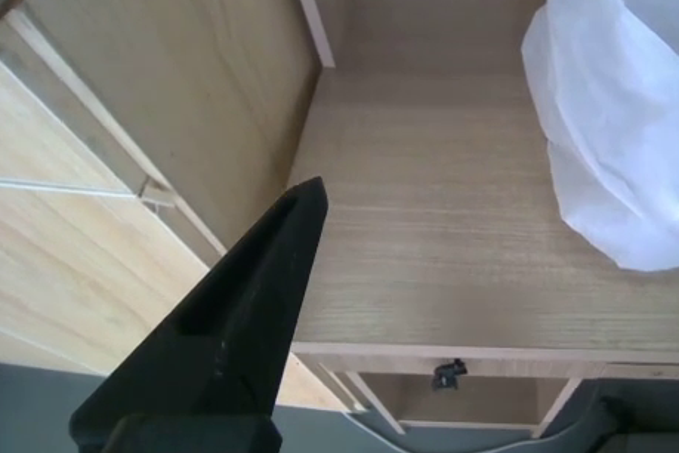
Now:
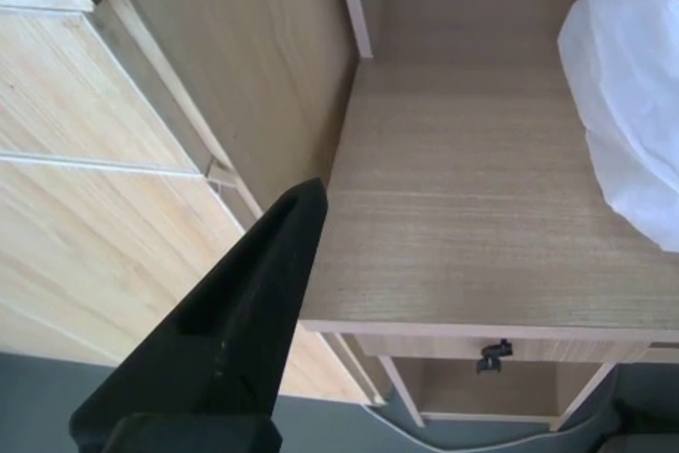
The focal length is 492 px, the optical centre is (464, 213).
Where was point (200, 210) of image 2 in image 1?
[141, 230]
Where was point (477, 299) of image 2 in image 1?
[427, 318]
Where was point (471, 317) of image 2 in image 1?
[420, 337]
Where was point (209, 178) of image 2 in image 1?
[143, 198]
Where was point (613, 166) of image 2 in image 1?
[570, 180]
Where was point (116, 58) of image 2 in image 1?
[21, 81]
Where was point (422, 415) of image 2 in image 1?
[401, 423]
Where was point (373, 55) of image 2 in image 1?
[335, 64]
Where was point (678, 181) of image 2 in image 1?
[632, 197]
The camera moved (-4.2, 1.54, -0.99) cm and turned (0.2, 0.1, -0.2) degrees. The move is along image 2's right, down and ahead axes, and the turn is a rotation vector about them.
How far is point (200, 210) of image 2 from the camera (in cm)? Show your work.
Match in image 1: (141, 230)
Lens distortion: small
Without the rotation = (141, 230) rotated by (-0.2, -0.1, 0.2) degrees = (140, 231)
Disparity in x = 140 − 200 = -60 px
Pixels from centre = 140 − 464 = -324 px
Depth = (focal length × move right − pixels from centre × move ahead) ÷ disparity = (492 × (-4.2) − (-324) × (-0.99)) ÷ (-60) = (-2066.4 − 320.76) ÷ (-60) = -2387.16 ÷ (-60) = 39.8 cm
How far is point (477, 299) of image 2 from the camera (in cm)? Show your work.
Match in image 1: (427, 318)
Lens distortion: small
Without the rotation = (427, 318) rotated by (-0.2, -0.1, 0.2) degrees = (426, 320)
Disparity in x = 426 − 477 = -51 px
Pixels from centre = 426 − 464 = -38 px
Depth = (focal length × move right − pixels from centre × move ahead) ÷ disparity = (492 × (-4.2) − (-38) × (-0.99)) ÷ (-51) = (-2066.4 − 37.62) ÷ (-51) = -2104.02 ÷ (-51) = 41.3 cm
